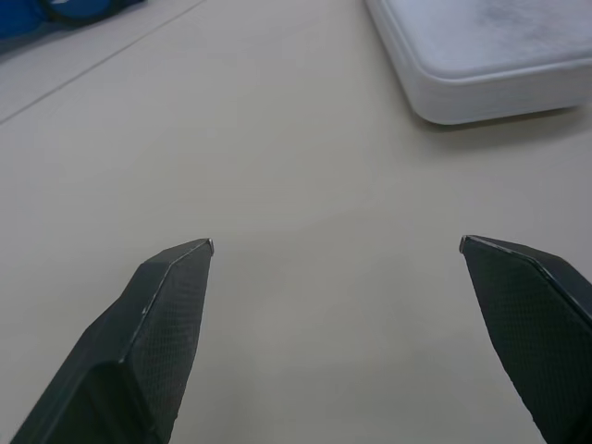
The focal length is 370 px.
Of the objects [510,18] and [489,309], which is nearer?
[489,309]

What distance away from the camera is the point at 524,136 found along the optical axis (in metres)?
0.157

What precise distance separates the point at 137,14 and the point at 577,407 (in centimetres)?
38.5

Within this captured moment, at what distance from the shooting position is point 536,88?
14.4cm

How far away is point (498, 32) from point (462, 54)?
0.82 inches

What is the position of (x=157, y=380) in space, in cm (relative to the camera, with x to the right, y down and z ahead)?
(-2.4, 2.8, 6.3)

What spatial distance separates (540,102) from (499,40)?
0.101 feet

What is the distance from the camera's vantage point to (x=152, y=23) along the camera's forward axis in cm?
30.0

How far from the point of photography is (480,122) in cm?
16.5

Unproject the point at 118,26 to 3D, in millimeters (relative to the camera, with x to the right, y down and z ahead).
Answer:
(-151, -169, 308)

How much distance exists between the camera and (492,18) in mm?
159

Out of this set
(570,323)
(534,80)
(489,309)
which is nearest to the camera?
(570,323)

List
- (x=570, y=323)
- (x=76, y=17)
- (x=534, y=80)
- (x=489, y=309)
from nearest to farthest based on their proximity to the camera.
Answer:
(x=570, y=323)
(x=489, y=309)
(x=534, y=80)
(x=76, y=17)

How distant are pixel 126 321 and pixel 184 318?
0.017m

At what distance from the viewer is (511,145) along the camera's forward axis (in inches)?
6.12

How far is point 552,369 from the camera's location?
0.213ft

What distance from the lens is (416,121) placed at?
0.565 feet

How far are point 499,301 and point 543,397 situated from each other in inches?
0.81

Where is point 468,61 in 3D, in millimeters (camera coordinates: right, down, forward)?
(69, -65, 144)

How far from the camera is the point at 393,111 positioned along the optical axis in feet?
0.588

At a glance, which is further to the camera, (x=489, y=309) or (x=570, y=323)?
(x=489, y=309)

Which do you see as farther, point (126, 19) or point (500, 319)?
point (126, 19)

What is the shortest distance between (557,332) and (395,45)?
0.152 meters
